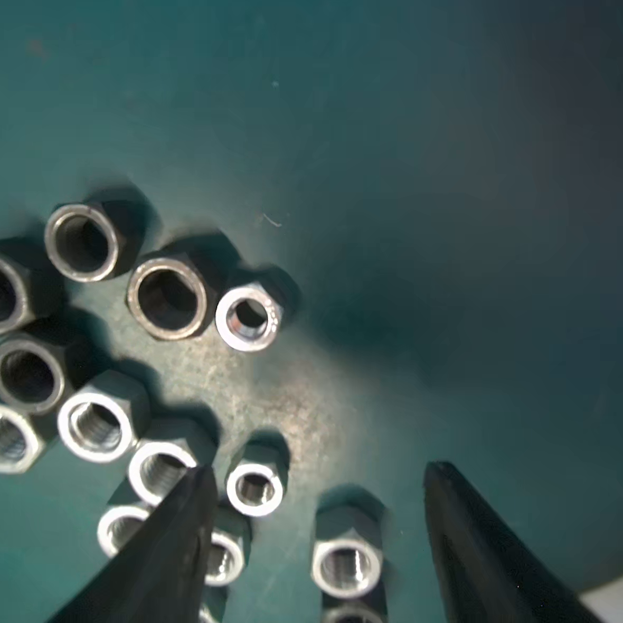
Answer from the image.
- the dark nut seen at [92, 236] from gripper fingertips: 10 cm
